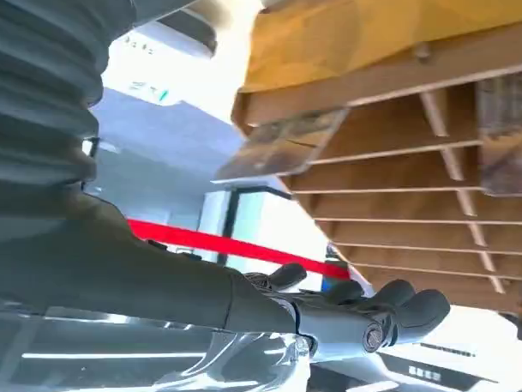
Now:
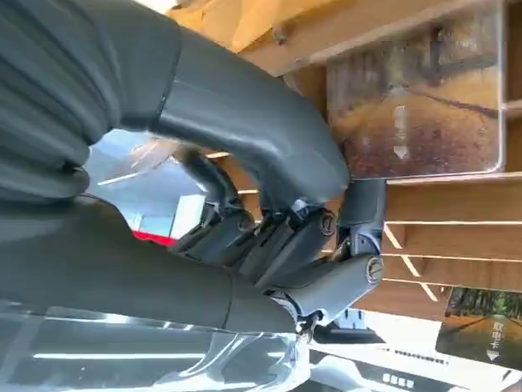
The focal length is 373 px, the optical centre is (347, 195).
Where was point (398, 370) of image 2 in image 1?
[423, 362]
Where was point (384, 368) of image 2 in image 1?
[409, 360]
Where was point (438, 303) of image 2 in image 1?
[504, 294]
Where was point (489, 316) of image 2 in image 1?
out of view
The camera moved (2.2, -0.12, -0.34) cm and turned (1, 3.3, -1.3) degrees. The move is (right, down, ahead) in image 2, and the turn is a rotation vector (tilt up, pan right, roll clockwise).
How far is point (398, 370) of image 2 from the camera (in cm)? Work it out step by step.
In image 1: (423, 362)
Lens distortion: small
With the camera's turn undone = (423, 362) rotated by (-1, -3.3, 1.3) degrees = (398, 370)
Parallax in x = 398 - 398 = 0 px, too small to triangulate
Depth by eye ≈ 534.6 cm
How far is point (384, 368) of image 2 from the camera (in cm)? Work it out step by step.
In image 1: (409, 360)
Lens distortion: small
With the camera's turn undone = (409, 360) rotated by (-1, -3.3, 1.3) degrees = (384, 368)
Parallax in x = 384 - 384 = 0 px, too small to triangulate
Depth by eye ≈ 539.9 cm
